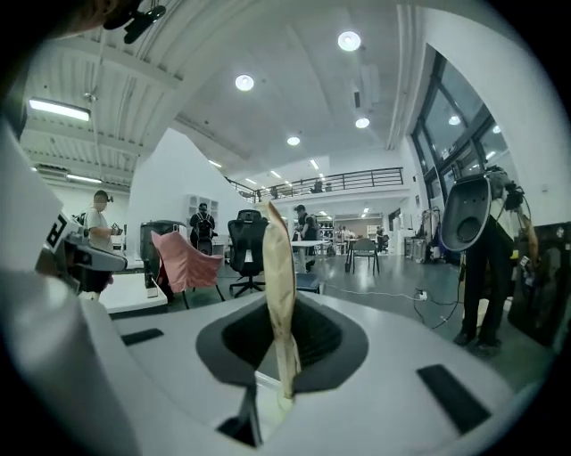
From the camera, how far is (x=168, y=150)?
234.1 centimetres

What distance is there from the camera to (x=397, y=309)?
1.076 metres

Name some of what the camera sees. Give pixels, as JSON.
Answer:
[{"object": "thin tan strip", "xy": [278, 266]}]

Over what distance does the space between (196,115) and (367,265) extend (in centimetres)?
821.7

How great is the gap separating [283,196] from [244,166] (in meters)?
3.340

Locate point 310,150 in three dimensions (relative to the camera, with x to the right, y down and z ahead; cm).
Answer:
(131.1, -385.2, 614.6)

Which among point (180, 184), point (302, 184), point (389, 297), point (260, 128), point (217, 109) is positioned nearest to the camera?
point (389, 297)

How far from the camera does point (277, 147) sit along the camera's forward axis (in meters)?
6.282

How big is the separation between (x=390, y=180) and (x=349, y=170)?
1.782m

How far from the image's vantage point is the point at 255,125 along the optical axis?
4.938 metres

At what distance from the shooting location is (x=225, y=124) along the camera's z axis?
474.6cm

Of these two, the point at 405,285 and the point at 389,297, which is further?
the point at 405,285

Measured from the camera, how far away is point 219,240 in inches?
146.88

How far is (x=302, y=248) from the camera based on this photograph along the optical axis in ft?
5.048

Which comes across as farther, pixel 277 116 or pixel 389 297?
pixel 277 116

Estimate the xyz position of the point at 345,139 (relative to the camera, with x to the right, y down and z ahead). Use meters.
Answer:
(2.751, -3.956, 5.149)

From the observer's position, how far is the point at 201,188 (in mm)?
3311

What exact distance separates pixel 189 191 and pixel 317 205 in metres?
5.006
